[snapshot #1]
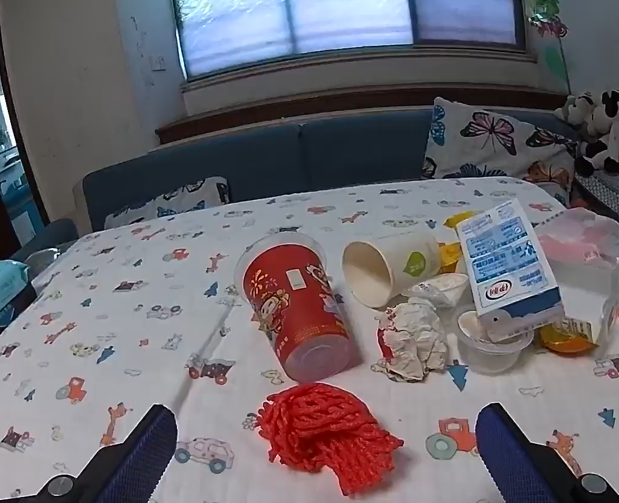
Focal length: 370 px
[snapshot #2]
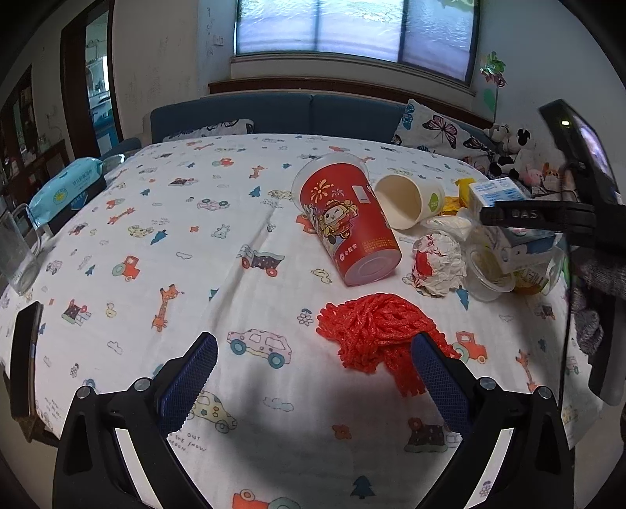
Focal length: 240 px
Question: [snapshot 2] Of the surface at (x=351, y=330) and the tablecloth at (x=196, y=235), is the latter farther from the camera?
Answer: Yes

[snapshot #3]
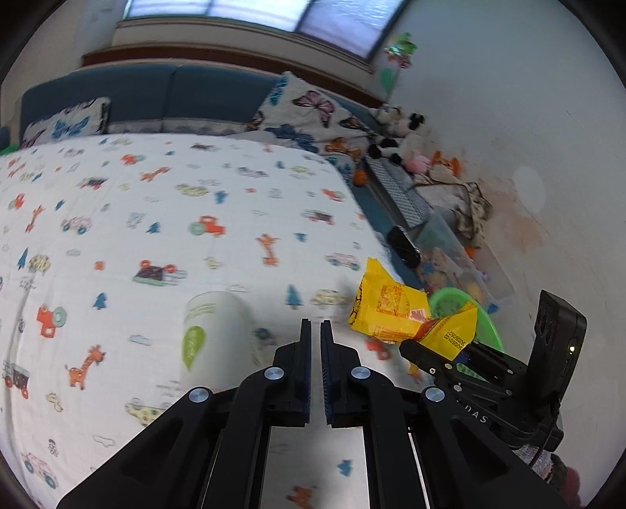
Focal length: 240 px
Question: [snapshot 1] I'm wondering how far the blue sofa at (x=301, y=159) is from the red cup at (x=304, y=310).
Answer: About 1.20 m

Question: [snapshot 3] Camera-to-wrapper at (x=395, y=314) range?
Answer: About 0.19 m

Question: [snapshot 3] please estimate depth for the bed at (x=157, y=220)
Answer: About 0.25 m

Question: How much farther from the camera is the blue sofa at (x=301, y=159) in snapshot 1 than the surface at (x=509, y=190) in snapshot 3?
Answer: 0.66 m

